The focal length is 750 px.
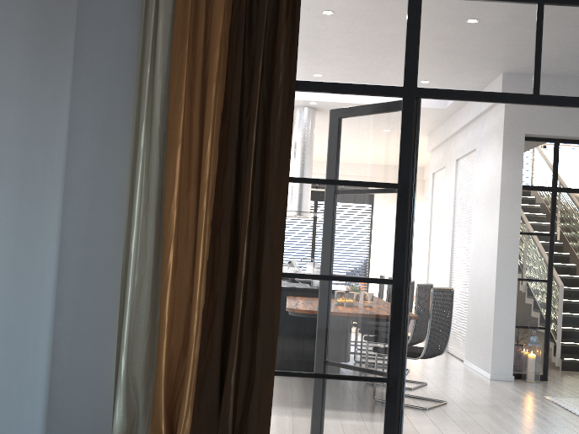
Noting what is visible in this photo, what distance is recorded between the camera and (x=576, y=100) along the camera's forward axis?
4.03 metres

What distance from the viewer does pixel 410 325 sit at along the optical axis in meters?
12.3

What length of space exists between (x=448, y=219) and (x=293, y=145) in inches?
281

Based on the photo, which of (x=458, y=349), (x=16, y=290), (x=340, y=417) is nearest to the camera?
(x=16, y=290)

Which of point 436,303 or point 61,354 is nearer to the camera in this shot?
point 61,354

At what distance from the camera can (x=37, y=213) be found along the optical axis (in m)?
3.42

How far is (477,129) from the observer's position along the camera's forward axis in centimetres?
943

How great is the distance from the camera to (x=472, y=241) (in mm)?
9308

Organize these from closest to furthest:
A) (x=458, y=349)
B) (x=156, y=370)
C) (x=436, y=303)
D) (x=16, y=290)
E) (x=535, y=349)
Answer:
(x=16, y=290) → (x=156, y=370) → (x=436, y=303) → (x=535, y=349) → (x=458, y=349)

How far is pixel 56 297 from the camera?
148 inches

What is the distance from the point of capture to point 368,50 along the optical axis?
4.06m

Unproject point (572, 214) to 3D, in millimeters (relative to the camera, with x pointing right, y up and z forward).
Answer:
(4427, 38, 11740)

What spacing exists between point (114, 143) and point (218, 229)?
2.32 feet

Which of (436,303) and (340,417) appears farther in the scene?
(436,303)

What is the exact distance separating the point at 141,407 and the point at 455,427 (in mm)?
2818

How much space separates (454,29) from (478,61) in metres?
0.22

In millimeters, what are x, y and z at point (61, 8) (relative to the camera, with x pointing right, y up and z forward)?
(-1096, 1003, 3590)

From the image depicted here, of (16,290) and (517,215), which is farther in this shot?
(517,215)

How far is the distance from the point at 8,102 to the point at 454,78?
230 cm

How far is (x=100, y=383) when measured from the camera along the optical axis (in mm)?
3743

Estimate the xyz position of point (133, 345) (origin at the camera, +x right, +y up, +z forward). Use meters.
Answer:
(-0.77, -0.63, 3.68)

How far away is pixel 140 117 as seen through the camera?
3778 millimetres

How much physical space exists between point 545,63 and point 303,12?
133 cm
